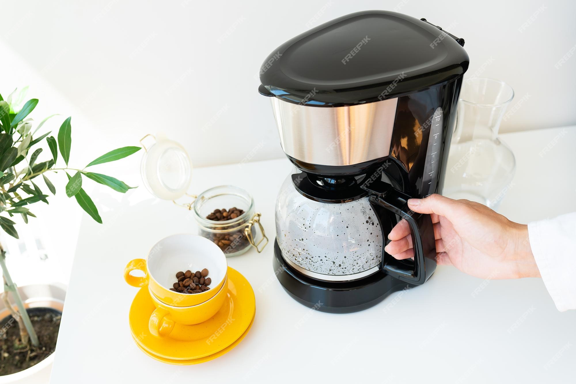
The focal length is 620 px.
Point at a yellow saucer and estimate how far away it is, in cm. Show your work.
Location: (200, 332)
Opposite edges: (134, 340), (254, 309)
Span in the image = √((254 - 134)² + (340 - 309)²) = 124 px
Physical span ≈ 14.1 cm
Depth = focal length × physical span / span in the image = 620 × 14.1 / 124 = 70.5 cm
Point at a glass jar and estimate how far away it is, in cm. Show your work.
Location: (481, 144)
Opposite edges: (477, 201), (484, 79)
Span in the image = √((484 - 477)² + (201 - 79)²) = 122 px
Physical span ≈ 16.5 cm
Depth = focal length × physical span / span in the image = 620 × 16.5 / 122 = 83.9 cm
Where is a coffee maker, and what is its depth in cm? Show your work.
Location: (360, 151)
Opposite edges: (334, 310), (383, 11)
Span in the image = √((383 - 334)² + (310 - 11)²) = 303 px
Physical span ≈ 31.2 cm
Depth = focal length × physical span / span in the image = 620 × 31.2 / 303 = 63.8 cm
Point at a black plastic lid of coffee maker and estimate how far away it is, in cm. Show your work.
Location: (362, 60)
Opposite edges: (260, 74), (462, 48)
Span in the image = √((462 - 260)² + (74 - 48)²) = 204 px
Physical span ≈ 19.8 cm
Depth = focal length × physical span / span in the image = 620 × 19.8 / 204 = 60.2 cm
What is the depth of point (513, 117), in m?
1.032
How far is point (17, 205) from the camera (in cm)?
74.5
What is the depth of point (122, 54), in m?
0.888
